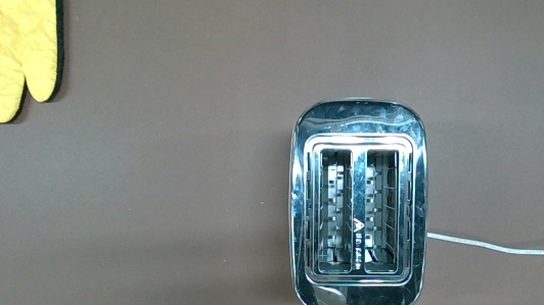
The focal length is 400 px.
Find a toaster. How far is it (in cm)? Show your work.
Position in the image: (358, 212)
Edge pixels: (289, 208), (425, 208)
Size in the image = 425 - 289 = 136 px
Real size ≈ 15.3 cm
Depth = focal length · real size / size in the image = 400 · 15.3 / 136 = 45.0 cm
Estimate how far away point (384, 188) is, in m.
0.463
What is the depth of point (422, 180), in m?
0.445
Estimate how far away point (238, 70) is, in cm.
61.2
